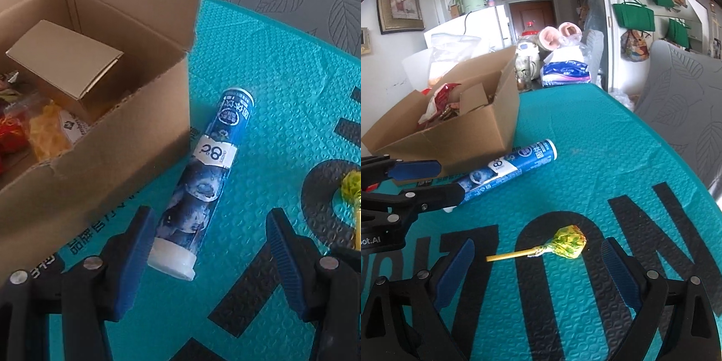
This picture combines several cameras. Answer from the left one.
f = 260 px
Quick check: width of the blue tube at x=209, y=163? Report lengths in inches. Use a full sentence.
Measured across, the blue tube at x=209, y=163 comes to 1.0 inches.
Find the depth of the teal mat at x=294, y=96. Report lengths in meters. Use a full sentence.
Measured from the camera, the teal mat at x=294, y=96 is 0.244 meters away.
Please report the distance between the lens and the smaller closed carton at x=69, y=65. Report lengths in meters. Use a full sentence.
The range from the camera to the smaller closed carton at x=69, y=65 is 0.148 meters.
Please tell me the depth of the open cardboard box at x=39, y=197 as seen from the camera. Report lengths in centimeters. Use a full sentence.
Along the camera's viewing axis, the open cardboard box at x=39, y=197 is 10.1 centimeters out.
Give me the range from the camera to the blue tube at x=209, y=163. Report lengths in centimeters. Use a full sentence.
The depth of the blue tube at x=209, y=163 is 16.1 centimeters.
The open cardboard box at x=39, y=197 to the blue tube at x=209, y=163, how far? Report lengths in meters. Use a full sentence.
The vector from the open cardboard box at x=39, y=197 to the blue tube at x=209, y=163 has a length of 0.100 meters.
